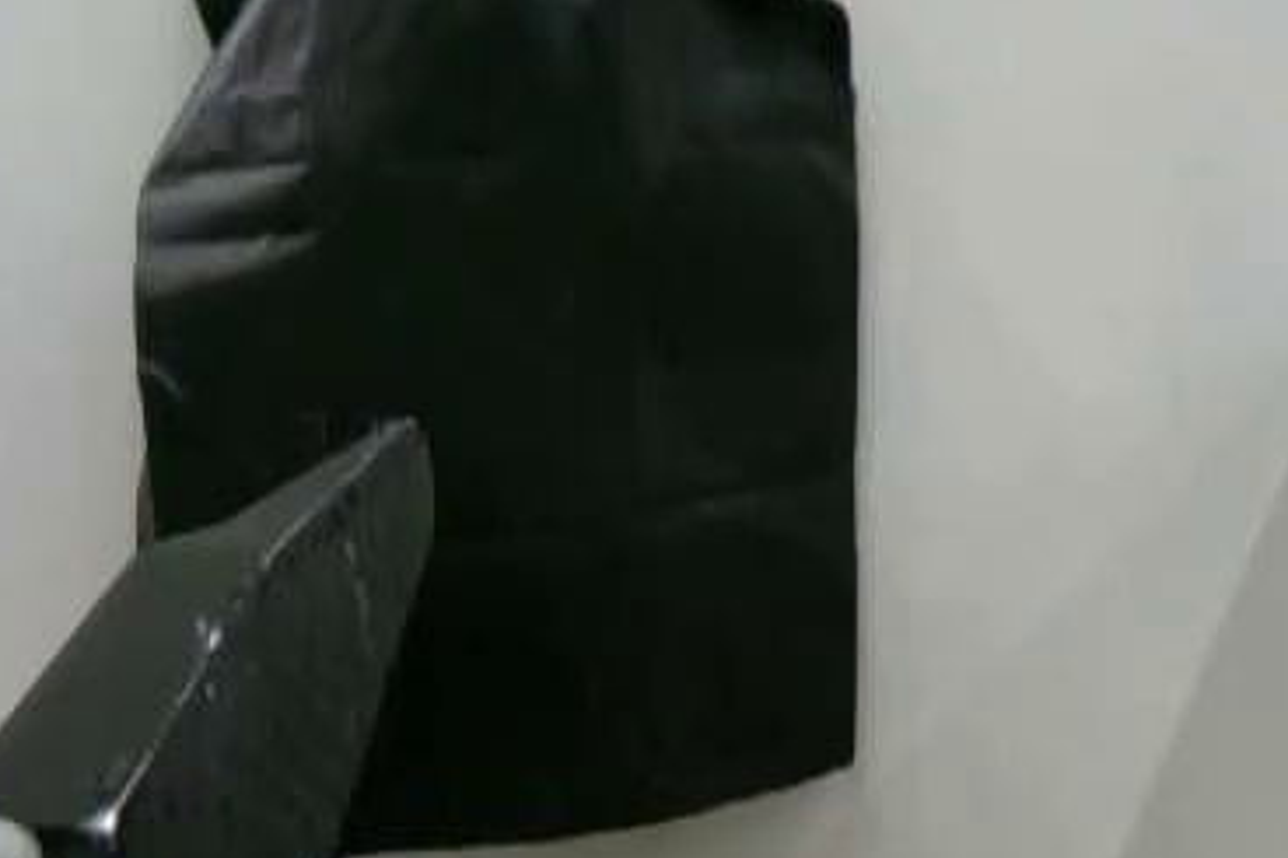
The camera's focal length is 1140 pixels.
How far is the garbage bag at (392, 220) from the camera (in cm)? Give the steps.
Real size ≈ 30.8 cm
Edge pixels: (141, 220), (855, 220)
Apparent size = 855 − 141 = 714 px
Distance = focal length × real size ÷ apparent size = 1140 × 30.8 ÷ 714 = 49.2 cm
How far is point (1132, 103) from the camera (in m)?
0.54
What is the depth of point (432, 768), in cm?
53.8
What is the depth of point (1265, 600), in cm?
59.9
